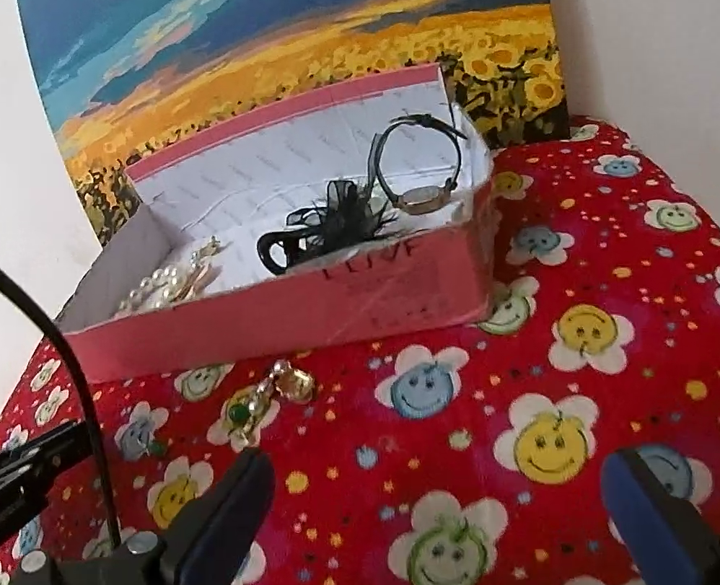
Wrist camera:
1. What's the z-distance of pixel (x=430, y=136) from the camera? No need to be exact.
12 inches
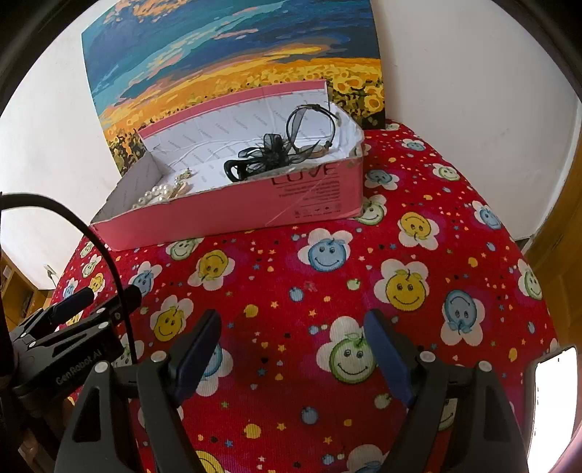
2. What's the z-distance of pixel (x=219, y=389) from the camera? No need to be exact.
4 inches
